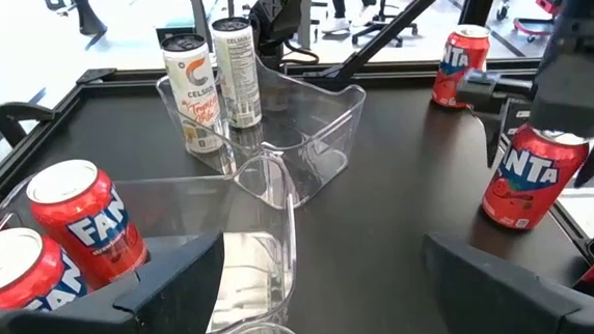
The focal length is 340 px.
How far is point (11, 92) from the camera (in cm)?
229.6
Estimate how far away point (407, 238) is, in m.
0.391
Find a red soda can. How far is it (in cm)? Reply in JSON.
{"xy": [18, 274], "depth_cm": 21.4}
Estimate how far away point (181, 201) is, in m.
0.371
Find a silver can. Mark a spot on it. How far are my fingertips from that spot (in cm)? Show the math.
Where the fingertips would meet: at (324, 248), depth: about 11.0 cm
Silver can: at (184, 47), depth: about 41.3 cm
Forward = object depth - fingertip depth = 41.3 - 11.0 = 30.3 cm
Right of the fingertips: about -14.4 cm
Down from the fingertips: about -19.5 cm
Distance = sqrt(forward^2 + right^2 + down^2) = sqrt(30.3^2 + (-14.4)^2 + (-19.5)^2) = 38.8 cm
